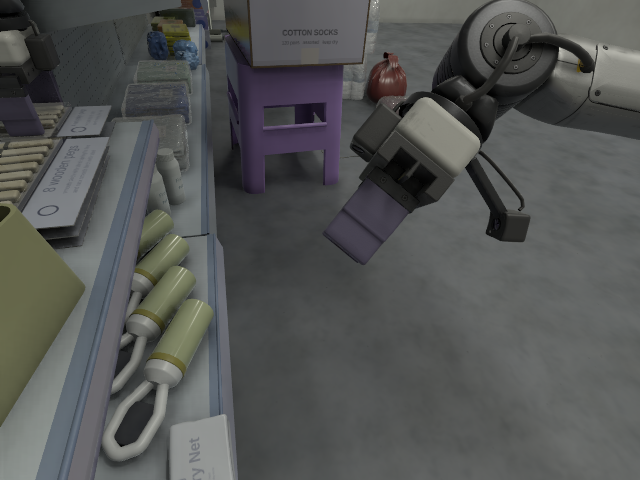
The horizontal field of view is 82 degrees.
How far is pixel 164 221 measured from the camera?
74.1 centimetres

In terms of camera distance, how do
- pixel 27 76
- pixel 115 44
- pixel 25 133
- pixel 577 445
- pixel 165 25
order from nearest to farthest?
pixel 27 76 < pixel 25 133 < pixel 577 445 < pixel 115 44 < pixel 165 25

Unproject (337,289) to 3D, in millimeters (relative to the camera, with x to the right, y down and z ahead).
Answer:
(42, 118, 883)

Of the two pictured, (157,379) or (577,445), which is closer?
(157,379)

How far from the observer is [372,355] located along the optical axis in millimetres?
750

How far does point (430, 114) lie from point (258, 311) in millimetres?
658

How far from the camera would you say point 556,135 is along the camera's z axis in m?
1.67

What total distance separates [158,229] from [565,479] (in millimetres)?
829

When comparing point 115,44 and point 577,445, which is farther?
point 115,44

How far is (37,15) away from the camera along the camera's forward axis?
0.49 metres

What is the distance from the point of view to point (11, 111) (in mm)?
454

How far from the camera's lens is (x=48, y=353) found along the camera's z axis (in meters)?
0.28

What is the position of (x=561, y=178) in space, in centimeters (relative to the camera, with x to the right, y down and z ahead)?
(88.9, -22.6, 136.4)

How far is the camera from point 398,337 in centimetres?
78.7

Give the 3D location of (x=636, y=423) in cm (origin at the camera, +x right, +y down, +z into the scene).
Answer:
(57.3, 33.2, 67.1)

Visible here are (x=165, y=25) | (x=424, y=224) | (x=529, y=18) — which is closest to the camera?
(x=529, y=18)

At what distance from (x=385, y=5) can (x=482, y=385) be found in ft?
12.25

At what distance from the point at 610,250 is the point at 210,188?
1121 millimetres

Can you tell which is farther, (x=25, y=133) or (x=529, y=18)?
(x=25, y=133)

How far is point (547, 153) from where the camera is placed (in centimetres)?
152.1

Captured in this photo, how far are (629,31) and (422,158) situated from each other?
137.56 inches

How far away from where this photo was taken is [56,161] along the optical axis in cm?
44.0

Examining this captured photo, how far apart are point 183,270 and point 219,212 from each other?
488 millimetres
